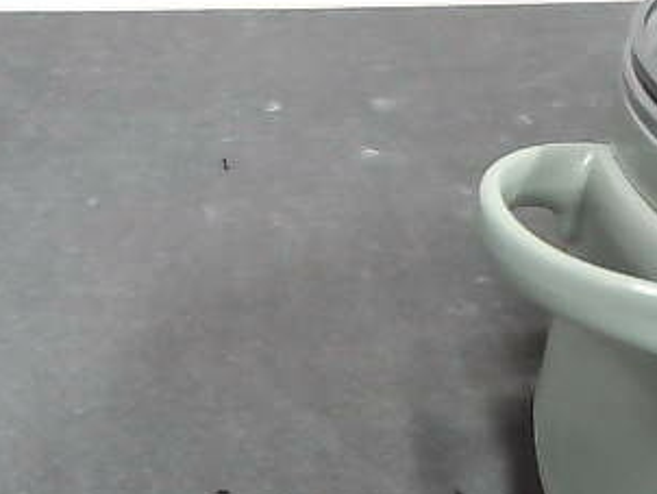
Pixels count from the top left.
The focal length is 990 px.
point 484,210 camera distance: 20 centimeters.
less depth (point 3,290 vs point 283,20): Point 3,290.
point 525,355 depth estimate: 37 centimeters.
camera-nearest of point 288,416 and point 14,55: Point 288,416.
depth at point 42,471: 30 centimeters.
Euclidean distance point 3,290 to point 283,20: 38 centimeters.
